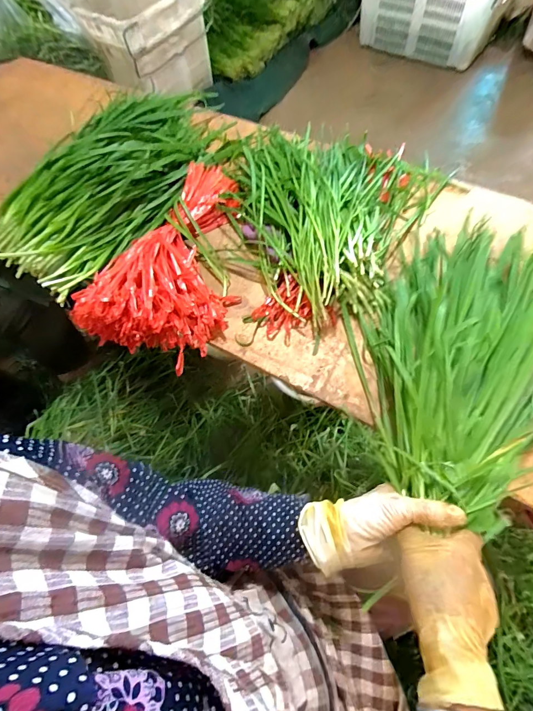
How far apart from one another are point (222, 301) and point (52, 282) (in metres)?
0.262

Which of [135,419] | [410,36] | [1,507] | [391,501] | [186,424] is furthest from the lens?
[410,36]

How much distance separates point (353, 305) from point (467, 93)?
1.887 meters

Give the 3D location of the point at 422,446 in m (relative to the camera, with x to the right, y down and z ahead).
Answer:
(0.165, 0.096, 0.360)

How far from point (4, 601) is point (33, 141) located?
36.42 inches

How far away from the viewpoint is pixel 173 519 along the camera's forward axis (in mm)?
306

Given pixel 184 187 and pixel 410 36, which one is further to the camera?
pixel 410 36

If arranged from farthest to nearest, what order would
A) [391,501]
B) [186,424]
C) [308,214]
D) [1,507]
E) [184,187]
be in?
[186,424] > [184,187] > [308,214] > [391,501] > [1,507]

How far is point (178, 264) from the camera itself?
0.511 meters

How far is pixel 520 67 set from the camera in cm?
166.6

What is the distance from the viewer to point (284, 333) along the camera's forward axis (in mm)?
499

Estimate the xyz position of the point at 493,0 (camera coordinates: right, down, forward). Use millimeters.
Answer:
(996, -1556, 1466)

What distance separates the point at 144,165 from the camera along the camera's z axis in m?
0.577

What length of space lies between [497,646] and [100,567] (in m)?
0.694

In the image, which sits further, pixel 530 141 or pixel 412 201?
pixel 530 141

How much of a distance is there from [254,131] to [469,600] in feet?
2.522

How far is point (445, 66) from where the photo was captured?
68.08 inches

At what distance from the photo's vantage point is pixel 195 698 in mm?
186

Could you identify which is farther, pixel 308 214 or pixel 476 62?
pixel 476 62

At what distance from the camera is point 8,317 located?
786mm

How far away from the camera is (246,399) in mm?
1089

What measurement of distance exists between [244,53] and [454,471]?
2.253 meters

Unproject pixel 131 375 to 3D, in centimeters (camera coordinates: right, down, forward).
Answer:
(-39.6, 5.9, 100.2)
